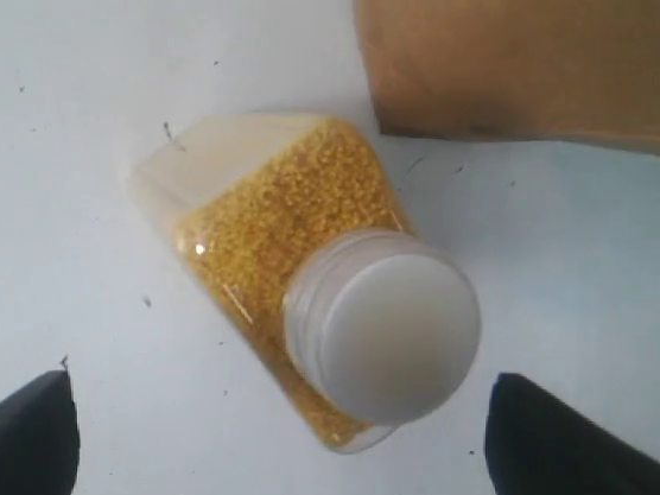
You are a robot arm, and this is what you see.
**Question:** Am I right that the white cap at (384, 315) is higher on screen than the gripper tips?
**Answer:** Yes

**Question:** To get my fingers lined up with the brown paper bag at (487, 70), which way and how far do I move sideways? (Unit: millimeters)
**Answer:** Right 61 mm

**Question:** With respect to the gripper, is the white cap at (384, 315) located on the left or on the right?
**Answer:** Right

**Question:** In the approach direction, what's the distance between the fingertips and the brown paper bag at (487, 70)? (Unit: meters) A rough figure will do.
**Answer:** 0.08 m

